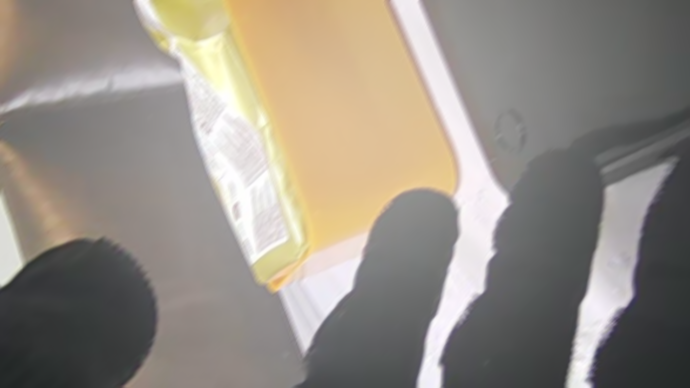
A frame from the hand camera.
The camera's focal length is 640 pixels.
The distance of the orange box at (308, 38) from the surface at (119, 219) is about 15.2 in.
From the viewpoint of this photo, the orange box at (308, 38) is 8.8 in away.
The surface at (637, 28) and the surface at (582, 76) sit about 0.8 in from each other.
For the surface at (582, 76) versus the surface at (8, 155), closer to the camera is the surface at (582, 76).
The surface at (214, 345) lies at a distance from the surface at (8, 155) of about 9.0 in.
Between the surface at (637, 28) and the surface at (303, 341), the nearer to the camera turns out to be the surface at (637, 28).
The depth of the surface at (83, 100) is 23.2 in.
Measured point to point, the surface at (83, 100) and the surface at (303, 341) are 11.4 in apart.
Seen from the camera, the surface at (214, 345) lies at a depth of 21.5 in.
